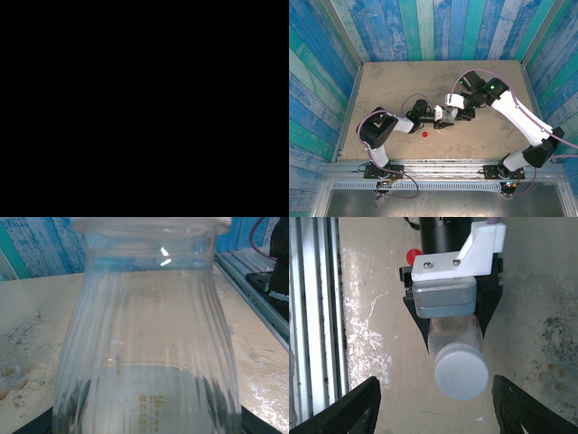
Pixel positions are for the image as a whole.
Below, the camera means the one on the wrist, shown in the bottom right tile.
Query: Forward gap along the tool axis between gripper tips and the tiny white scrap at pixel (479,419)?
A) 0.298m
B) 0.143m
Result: B)
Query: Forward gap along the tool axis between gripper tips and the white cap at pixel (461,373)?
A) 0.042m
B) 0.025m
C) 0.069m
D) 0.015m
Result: B)
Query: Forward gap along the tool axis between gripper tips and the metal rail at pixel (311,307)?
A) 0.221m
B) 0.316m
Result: A)
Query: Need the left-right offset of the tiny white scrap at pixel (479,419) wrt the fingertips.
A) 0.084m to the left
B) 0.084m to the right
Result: B)
